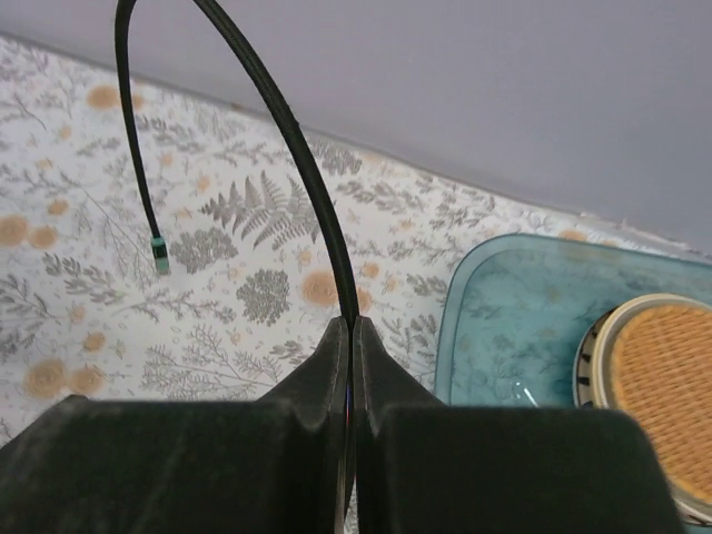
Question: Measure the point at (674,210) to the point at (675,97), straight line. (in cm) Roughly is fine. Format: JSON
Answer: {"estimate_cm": 16}

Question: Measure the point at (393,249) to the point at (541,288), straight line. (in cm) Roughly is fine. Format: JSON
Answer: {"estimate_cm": 17}

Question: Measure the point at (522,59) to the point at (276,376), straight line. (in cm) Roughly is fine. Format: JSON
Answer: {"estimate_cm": 37}

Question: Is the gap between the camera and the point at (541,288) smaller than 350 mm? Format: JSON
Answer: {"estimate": false}

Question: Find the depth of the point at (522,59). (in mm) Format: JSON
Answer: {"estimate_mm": 376}

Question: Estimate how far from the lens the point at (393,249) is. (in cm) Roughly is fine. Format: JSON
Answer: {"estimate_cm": 49}

